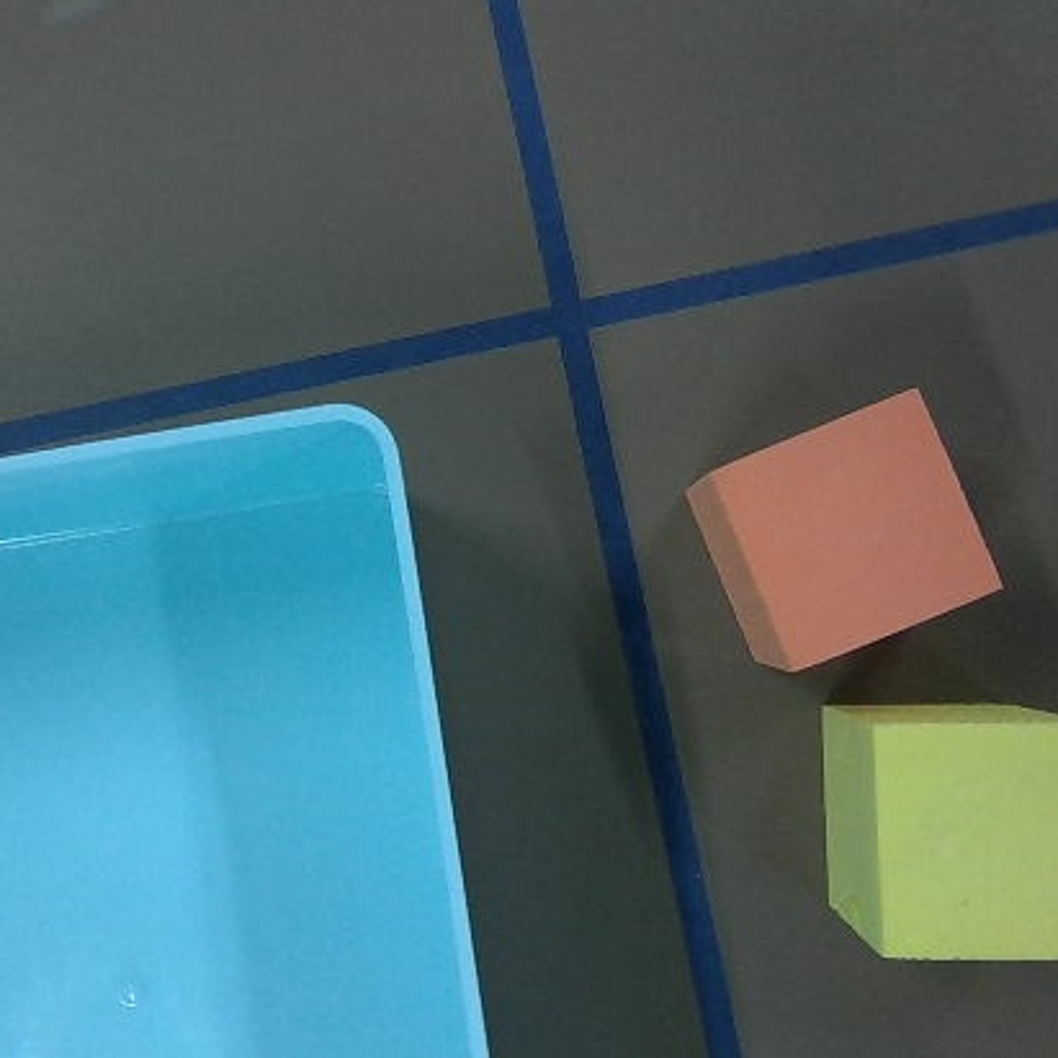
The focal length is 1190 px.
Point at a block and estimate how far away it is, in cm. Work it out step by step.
Location: (840, 534)
Edges: (801, 436), (884, 636)
Span in the image = √((884 - 801)² + (636 - 436)²) = 217 px
True span ≈ 6.1 cm
Distance from the camera = focal length × true span / span in the image = 1190 × 6.1 / 217 = 33.5 cm
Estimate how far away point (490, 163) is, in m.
0.405
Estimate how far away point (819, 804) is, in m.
0.390
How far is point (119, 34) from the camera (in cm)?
41.4
